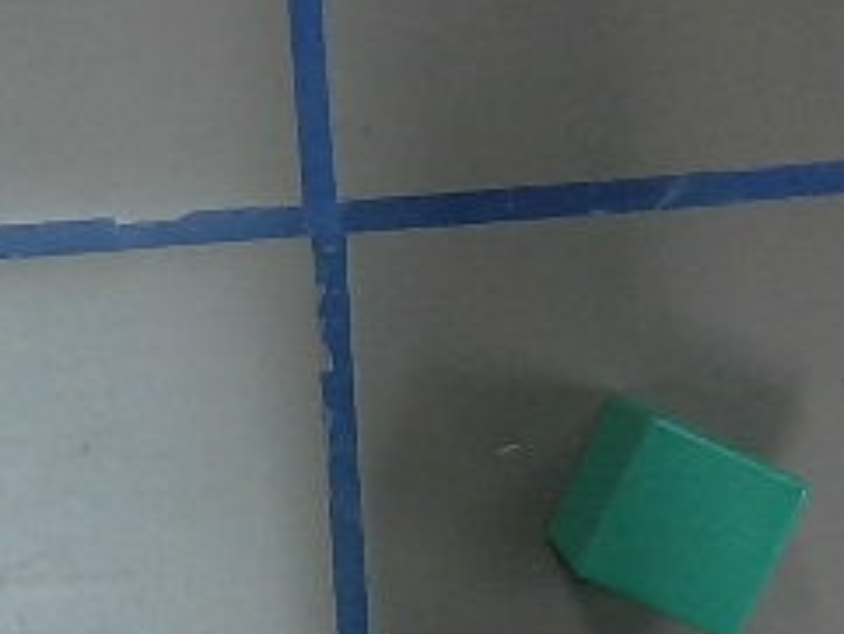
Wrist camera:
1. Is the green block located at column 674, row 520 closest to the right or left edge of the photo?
right
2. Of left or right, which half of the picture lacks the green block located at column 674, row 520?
left
